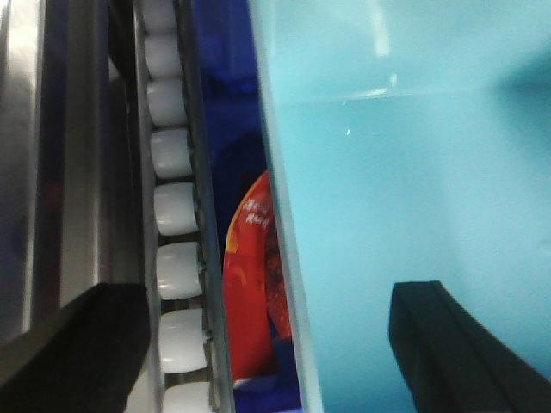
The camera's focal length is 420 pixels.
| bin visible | Yes. |
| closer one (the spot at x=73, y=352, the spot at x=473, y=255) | spot at x=73, y=352 |
